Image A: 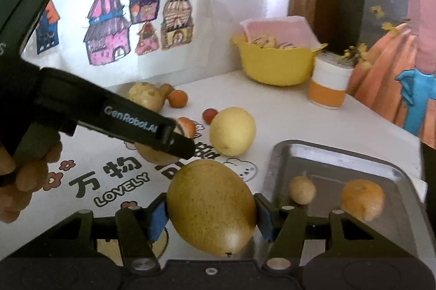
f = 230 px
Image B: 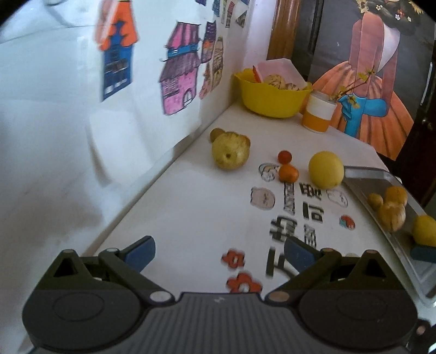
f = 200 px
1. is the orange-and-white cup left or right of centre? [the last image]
right
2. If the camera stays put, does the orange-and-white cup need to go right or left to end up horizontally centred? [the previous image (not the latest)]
left
